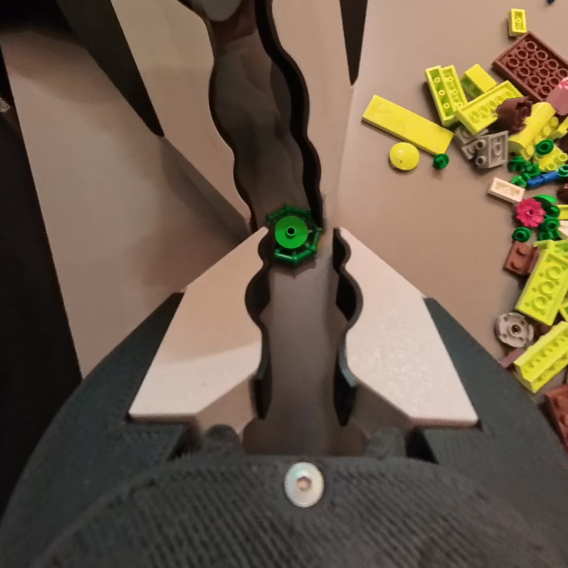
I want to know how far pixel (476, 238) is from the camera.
I'd estimate 15.9 centimetres.
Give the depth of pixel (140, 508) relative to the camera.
Estimated at 5.2 centimetres.
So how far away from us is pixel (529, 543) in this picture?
Its depth is about 4.5 centimetres.
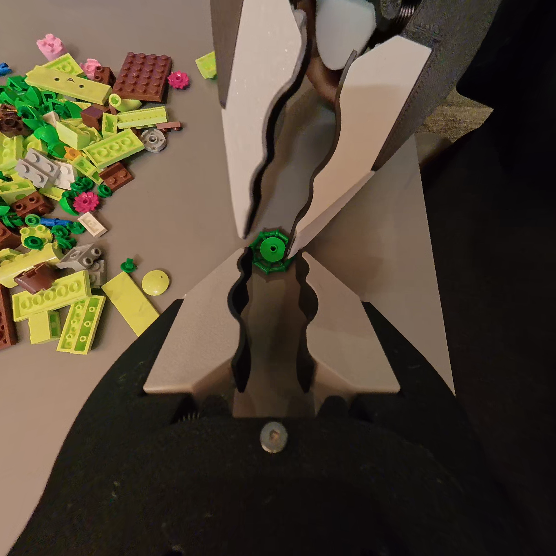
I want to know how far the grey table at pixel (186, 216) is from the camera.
I'd estimate 15.6 centimetres.
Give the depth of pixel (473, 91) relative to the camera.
Estimated at 22.0 centimetres.
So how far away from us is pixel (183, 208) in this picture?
Its depth is about 15.7 centimetres.
